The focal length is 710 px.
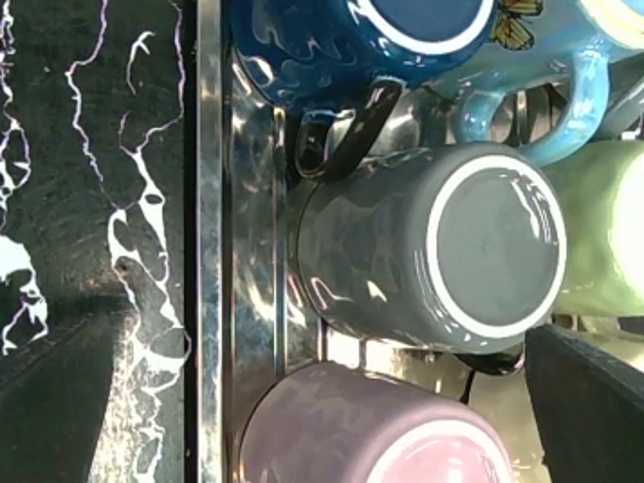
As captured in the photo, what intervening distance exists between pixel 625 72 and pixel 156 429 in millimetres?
272

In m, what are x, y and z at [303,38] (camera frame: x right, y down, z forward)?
(-0.007, -0.079, 0.273)

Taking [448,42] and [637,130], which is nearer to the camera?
[448,42]

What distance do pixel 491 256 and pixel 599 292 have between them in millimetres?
80

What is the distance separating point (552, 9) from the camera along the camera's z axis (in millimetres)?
277

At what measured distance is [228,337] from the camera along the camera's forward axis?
0.31 metres

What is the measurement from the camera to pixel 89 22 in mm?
287

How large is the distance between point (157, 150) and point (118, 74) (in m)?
0.04

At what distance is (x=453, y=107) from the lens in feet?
1.20

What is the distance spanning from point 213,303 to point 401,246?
0.09m

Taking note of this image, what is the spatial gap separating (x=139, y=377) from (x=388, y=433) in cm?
10.9

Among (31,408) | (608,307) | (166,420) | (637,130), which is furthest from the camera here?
(637,130)

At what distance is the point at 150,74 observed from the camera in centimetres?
29.8

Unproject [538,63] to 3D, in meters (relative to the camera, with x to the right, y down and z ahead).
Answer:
(0.095, -0.078, 0.305)

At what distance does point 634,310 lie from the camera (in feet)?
1.05

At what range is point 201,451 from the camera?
0.975 feet

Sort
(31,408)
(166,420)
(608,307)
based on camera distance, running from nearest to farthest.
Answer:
(31,408) → (166,420) → (608,307)

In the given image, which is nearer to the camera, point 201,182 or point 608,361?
point 608,361

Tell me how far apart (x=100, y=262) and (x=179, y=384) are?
0.203ft

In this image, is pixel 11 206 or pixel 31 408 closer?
pixel 31 408

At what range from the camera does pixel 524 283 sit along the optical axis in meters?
0.28

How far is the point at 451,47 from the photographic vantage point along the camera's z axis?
0.869 ft

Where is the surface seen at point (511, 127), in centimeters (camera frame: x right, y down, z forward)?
(10.6, -6.4, 39.2)
